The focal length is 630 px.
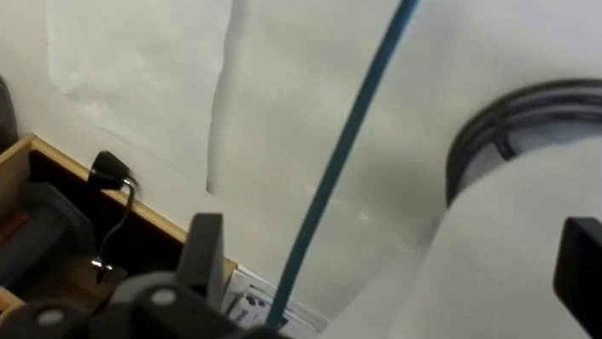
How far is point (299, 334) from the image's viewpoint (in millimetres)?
631

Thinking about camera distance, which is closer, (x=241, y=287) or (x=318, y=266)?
(x=318, y=266)

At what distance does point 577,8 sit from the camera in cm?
33.9

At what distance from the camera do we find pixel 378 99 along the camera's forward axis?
0.426 m

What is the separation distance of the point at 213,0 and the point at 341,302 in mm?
291

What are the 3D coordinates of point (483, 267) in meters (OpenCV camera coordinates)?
(0.076, 0.041, 0.266)

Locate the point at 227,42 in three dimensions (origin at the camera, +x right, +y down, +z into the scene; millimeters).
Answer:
(-54, -93, 456)

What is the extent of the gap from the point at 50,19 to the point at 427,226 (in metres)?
0.357

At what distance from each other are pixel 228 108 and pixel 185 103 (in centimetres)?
4.3

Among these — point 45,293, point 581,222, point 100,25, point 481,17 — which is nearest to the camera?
point 581,222

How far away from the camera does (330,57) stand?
42.3 cm

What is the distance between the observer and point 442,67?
0.392 meters

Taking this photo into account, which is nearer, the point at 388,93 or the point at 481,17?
the point at 481,17

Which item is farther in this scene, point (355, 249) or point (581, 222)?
point (355, 249)

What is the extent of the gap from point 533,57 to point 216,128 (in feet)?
0.837

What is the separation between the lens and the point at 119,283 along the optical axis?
64.8cm

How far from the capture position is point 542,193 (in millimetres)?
289

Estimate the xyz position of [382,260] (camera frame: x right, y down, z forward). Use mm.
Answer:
(66, 74, 513)

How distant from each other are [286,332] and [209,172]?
7.70 inches

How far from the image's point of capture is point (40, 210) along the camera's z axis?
0.614m

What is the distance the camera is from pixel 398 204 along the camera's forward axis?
1.548ft

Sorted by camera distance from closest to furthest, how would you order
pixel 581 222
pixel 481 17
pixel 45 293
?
pixel 581 222 → pixel 481 17 → pixel 45 293

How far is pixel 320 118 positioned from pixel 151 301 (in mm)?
355
